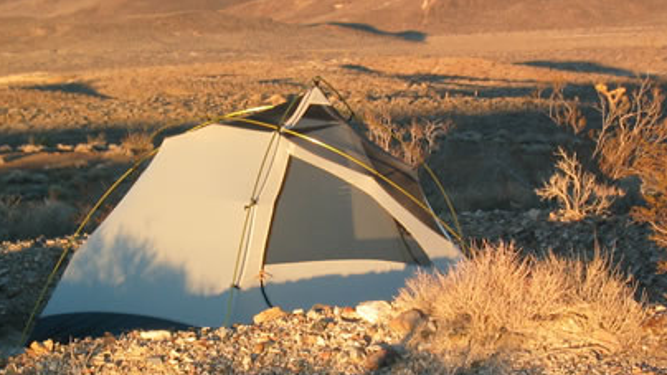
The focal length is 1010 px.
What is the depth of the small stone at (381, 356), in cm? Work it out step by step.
Edge pixels: (363, 365), (399, 351)
Actual span: about 22.6 cm
Span in pixels = sqrt((399 - 363)^2 + (365 - 351)^2) = 39 px
Depth = focal length * actual span / span in pixels = 1010 * 22.6 / 39 = 585.3 cm
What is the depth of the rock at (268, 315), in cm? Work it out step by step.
Edge pixels: (253, 321), (285, 311)
Actual span: about 23.2 cm
Span in pixels = sqrt((285 - 253)^2 + (321 - 311)^2) = 34 px
Depth = focal length * actual span / span in pixels = 1010 * 23.2 / 34 = 689.2 cm
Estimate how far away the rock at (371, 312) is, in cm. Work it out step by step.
Edge pixels: (354, 313), (392, 311)
Actual span: about 24.4 cm
Span in pixels = sqrt((392 - 354)^2 + (313 - 311)^2) = 38 px
Depth = focal length * actual span / span in pixels = 1010 * 24.4 / 38 = 648.5 cm
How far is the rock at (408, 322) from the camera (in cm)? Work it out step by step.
Edge pixels: (392, 332), (422, 311)
Actual span: about 23.2 cm
Span in pixels = sqrt((422 - 392)^2 + (332 - 311)^2) = 37 px
Depth = focal length * actual span / span in pixels = 1010 * 23.2 / 37 = 633.3 cm
